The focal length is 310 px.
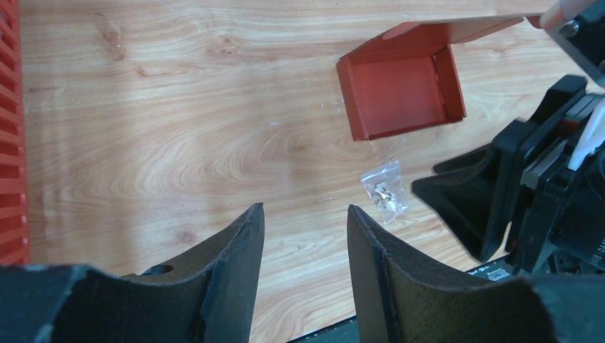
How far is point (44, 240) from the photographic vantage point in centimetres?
22.6

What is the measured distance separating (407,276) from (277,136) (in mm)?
234

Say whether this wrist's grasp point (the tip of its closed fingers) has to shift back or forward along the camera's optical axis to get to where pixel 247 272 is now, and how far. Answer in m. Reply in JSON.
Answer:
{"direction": "back", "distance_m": 0.045}

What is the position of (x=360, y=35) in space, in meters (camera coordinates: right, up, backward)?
(0.055, 0.146, -0.322)

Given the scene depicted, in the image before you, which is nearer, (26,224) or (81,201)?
(26,224)

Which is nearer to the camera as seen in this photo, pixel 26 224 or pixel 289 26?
pixel 26 224

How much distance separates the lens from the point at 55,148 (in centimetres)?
23.1

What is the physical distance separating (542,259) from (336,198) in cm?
17.1

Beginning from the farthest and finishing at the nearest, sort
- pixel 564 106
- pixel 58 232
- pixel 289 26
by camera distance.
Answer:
pixel 289 26 > pixel 58 232 > pixel 564 106

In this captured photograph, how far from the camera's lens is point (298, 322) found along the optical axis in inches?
11.18

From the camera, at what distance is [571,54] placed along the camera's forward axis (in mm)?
119

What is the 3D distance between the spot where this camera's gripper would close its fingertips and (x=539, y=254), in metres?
0.127

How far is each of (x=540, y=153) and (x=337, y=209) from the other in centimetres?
18.4

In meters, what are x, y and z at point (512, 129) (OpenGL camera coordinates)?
(0.100, 0.022, -0.149)

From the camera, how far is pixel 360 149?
1.034 ft

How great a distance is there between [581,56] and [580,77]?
0.213 ft

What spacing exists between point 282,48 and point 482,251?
0.782 feet

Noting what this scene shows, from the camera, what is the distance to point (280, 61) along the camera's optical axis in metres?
0.293

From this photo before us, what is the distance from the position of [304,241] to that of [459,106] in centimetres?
21.8

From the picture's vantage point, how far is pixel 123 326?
1.57 inches

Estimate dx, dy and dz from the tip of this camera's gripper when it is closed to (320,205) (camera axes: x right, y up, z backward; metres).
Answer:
(0.014, -0.012, -0.148)

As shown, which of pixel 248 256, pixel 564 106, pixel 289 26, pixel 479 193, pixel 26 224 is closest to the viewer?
pixel 248 256

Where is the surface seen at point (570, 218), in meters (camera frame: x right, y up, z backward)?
(0.129, -0.022, -0.150)

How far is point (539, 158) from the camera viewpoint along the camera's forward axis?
5.59 inches

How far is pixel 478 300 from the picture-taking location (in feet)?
0.139

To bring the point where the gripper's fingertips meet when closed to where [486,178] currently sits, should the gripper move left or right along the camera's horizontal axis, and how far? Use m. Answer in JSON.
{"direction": "right", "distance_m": 0.098}

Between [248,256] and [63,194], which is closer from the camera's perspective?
[248,256]
